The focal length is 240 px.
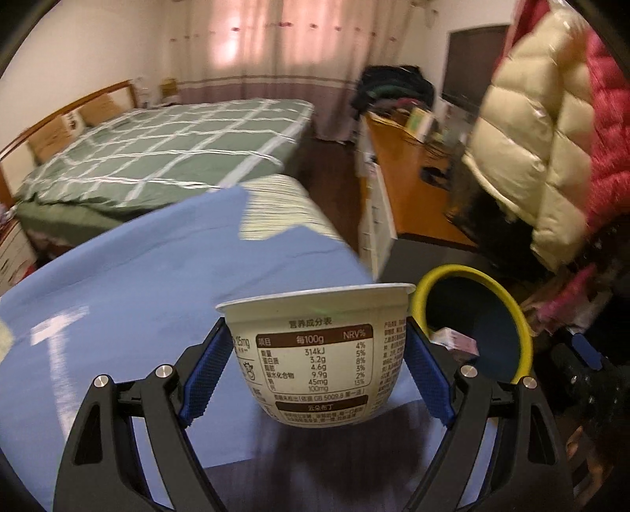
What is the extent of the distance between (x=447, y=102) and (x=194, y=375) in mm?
1984

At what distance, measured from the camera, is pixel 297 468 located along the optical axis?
0.130 meters

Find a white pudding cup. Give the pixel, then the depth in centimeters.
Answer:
[321,347], 7.6 centimeters

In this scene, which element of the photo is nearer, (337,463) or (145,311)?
(337,463)

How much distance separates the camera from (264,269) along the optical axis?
25.5 cm

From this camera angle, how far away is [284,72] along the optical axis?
2.166m

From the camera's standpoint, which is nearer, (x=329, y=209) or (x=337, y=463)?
(x=337, y=463)

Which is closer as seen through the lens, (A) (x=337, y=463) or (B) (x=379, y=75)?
(A) (x=337, y=463)

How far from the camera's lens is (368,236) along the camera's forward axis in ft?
3.379

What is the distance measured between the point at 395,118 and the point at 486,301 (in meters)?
1.660

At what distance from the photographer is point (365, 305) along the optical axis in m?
0.081

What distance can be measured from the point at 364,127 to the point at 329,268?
1709mm

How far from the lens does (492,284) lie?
34.4 cm

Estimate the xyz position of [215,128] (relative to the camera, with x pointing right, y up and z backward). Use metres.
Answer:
(-0.562, 0.760, -1.174)

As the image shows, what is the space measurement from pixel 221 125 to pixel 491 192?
1.420 m

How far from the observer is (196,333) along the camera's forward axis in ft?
0.645

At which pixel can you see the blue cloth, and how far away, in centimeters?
(158, 267), 23.6 centimeters

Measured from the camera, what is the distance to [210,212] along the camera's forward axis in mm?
290

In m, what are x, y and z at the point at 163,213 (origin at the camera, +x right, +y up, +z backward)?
(-0.197, 0.062, -0.273)
